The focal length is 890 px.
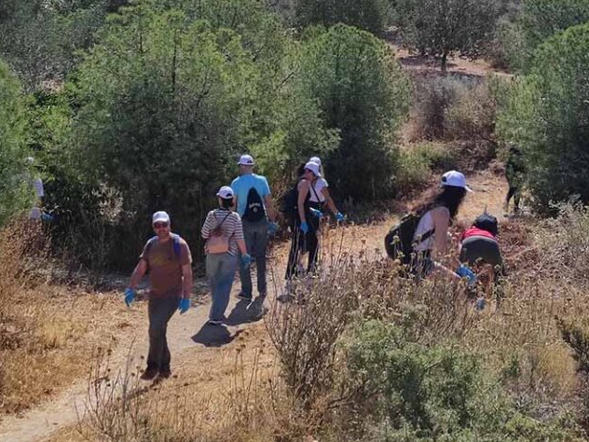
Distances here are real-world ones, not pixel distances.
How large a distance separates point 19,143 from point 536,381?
17.0 ft

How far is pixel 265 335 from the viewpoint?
8.52 meters

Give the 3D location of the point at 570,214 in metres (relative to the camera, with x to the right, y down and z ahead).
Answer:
(3.00, -0.07, 9.65)

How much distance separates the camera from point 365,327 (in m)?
5.46

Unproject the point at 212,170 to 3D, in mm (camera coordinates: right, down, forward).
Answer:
(-1100, -686, 12102)

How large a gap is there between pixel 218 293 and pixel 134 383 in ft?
7.13

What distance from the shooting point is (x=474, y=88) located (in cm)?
2093

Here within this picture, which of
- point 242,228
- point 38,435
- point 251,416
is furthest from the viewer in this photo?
point 242,228

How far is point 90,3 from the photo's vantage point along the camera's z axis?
29.5m

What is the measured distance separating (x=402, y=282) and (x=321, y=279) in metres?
0.56

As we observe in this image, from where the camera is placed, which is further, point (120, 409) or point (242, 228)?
point (242, 228)

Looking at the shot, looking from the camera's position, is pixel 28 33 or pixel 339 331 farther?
pixel 28 33

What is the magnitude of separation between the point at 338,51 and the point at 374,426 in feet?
39.2

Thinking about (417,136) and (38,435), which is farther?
(417,136)

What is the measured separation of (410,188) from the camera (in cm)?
1730

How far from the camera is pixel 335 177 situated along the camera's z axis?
53.9ft

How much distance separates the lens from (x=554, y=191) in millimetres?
13797

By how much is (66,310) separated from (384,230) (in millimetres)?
6107

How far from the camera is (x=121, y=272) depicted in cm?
1210

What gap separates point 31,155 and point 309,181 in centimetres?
462

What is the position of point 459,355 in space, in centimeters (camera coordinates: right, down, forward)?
(96, 78, 517)

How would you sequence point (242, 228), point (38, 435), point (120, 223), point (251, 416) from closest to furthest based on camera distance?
point (251, 416) < point (38, 435) < point (242, 228) < point (120, 223)

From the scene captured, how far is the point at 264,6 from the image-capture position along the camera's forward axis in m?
17.7
